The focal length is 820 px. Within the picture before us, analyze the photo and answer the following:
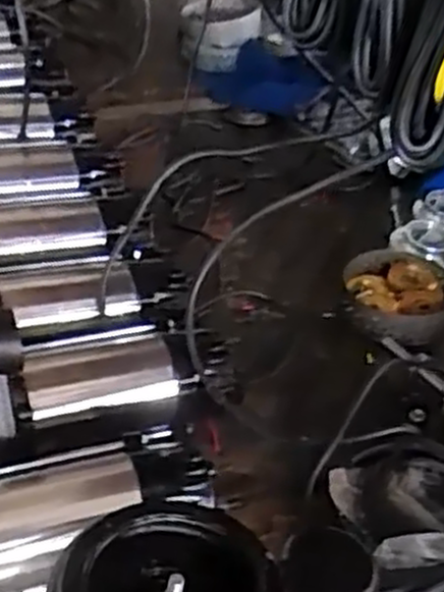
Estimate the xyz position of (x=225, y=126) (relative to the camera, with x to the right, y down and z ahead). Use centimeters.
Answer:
(0.6, -24.1, 123.9)

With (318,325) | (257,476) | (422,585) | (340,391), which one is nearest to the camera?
(422,585)

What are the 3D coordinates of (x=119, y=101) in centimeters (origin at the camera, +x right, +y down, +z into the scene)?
(-16.0, -30.1, 135.7)

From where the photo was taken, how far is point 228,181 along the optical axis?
110.1 centimetres

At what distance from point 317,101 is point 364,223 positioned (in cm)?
24.5

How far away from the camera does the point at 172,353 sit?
76.1 centimetres

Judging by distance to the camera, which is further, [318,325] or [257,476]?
[318,325]

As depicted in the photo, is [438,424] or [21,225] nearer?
[438,424]

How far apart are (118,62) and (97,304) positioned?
734 mm

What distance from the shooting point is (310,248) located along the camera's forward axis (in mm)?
1045

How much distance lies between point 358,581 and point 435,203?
76.9 centimetres

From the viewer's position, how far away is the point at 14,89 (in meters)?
1.170

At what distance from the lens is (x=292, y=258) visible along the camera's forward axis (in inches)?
40.34

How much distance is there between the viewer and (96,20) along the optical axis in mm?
1559

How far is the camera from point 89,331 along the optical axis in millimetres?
795

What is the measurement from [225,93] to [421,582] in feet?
3.118

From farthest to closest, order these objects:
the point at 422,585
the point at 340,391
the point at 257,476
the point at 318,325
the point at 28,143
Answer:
1. the point at 28,143
2. the point at 318,325
3. the point at 340,391
4. the point at 257,476
5. the point at 422,585

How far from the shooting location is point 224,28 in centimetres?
140.2

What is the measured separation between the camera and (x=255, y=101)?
1.304 meters

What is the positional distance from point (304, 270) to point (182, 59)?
0.641 metres

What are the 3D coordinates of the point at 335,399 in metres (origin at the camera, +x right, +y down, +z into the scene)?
(0.117, 0.107, 0.827)

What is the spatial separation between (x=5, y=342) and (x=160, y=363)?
15.0 cm
